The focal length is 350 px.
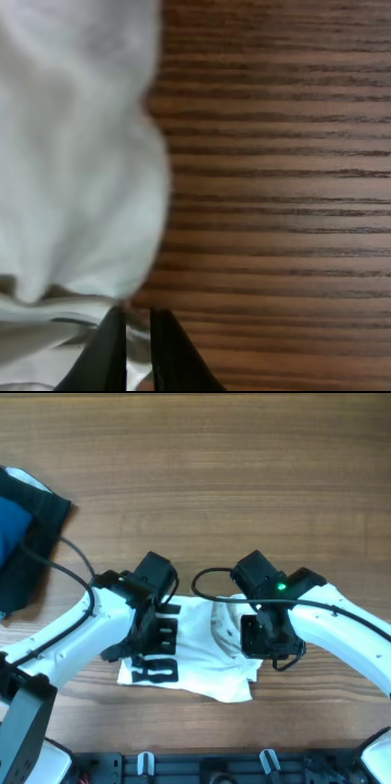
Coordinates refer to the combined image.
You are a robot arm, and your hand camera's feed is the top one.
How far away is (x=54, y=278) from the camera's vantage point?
0.346ft

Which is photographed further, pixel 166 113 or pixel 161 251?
pixel 161 251

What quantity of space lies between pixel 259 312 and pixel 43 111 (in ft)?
0.309

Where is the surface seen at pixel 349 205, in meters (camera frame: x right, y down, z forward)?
(0.042, 0.003, 0.105)

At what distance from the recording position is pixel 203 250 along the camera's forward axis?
0.361ft

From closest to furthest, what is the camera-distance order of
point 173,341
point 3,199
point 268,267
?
point 173,341
point 3,199
point 268,267

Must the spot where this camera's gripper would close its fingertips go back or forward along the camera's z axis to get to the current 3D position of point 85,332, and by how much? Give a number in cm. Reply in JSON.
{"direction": "forward", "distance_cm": 2.2}

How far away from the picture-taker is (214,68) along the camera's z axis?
8.4 cm

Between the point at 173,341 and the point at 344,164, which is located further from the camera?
the point at 344,164

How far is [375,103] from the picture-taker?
0.090m

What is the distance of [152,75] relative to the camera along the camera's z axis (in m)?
0.083

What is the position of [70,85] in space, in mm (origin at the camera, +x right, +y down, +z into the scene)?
(-30, -27, 81)

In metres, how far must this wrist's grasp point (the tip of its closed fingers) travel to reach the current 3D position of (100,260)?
0.025

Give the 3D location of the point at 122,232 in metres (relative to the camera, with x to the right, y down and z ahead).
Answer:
(-0.022, 0.011, 0.103)

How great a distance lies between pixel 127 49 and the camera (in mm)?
79

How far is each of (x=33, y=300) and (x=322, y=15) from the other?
0.363 feet

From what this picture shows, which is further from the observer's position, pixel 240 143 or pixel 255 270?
pixel 255 270

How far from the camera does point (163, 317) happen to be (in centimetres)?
8.3

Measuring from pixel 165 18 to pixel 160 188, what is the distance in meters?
0.042

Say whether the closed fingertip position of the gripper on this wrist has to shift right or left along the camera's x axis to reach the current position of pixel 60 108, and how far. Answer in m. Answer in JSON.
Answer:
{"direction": "left", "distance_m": 0.020}

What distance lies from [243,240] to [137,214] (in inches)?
1.30

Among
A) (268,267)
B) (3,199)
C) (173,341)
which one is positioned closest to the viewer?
(173,341)

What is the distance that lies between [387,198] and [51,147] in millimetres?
92

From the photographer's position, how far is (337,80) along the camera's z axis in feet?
0.286

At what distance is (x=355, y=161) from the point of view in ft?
0.321

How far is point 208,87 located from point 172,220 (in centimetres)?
4.0

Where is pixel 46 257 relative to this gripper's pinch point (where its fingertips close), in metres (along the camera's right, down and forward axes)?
(-0.031, -0.016, 0.007)
